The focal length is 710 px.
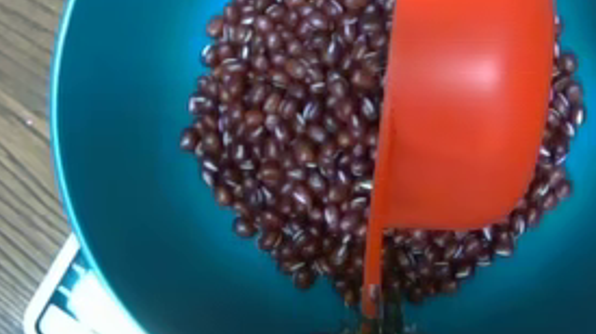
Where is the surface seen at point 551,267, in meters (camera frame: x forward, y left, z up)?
(0.208, -0.077, -0.031)

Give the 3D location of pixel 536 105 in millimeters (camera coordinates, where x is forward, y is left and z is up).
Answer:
(119, -42, 11)

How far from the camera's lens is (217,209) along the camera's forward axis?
23.7cm

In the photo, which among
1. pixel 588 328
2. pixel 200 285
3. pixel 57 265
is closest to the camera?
pixel 588 328

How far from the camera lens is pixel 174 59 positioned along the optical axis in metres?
0.229

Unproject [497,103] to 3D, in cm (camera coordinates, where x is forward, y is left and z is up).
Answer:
(11.5, -3.4, 1.1)

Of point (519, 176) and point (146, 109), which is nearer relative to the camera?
point (519, 176)

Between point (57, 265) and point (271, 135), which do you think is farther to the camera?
point (57, 265)

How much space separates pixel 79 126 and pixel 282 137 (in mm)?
61

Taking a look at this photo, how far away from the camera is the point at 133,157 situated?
21.5 cm

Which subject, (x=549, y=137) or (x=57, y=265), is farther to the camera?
(x=57, y=265)

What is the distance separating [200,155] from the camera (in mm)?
235

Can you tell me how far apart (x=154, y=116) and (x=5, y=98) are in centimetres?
10.7

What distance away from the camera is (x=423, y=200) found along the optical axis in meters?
0.125

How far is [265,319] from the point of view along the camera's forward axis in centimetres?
22.0

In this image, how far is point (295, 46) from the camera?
8.87 inches

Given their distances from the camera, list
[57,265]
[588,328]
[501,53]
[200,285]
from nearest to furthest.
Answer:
1. [501,53]
2. [588,328]
3. [200,285]
4. [57,265]

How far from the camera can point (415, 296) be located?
22.8cm

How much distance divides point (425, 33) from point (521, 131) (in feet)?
0.078

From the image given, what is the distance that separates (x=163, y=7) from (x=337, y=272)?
99 mm

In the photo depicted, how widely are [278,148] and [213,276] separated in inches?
1.72

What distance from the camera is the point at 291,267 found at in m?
0.234

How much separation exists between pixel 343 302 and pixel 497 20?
0.447 feet
